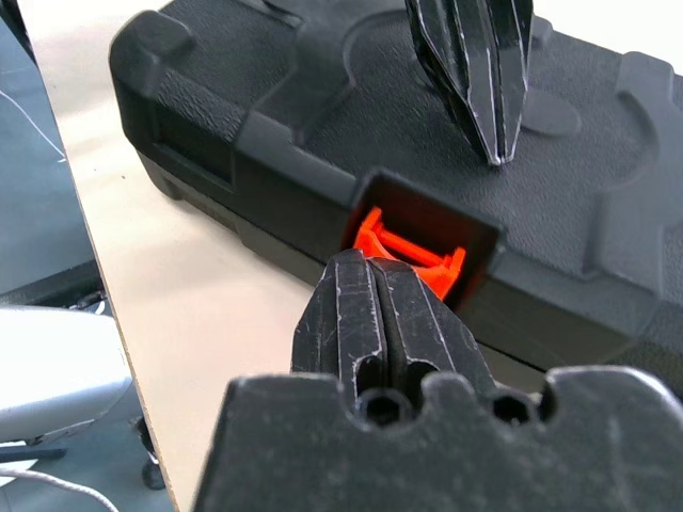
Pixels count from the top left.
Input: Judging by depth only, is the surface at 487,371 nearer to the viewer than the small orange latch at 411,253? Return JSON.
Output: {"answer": true}
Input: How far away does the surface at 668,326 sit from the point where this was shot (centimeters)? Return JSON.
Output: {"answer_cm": 10.9}
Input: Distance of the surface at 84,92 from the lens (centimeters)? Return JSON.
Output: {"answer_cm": 21.3}
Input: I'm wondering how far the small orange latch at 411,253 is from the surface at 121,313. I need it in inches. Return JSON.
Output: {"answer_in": 4.2}
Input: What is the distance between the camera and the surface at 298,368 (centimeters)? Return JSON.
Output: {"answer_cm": 6.4}
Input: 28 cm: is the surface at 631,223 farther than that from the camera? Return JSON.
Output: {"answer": false}
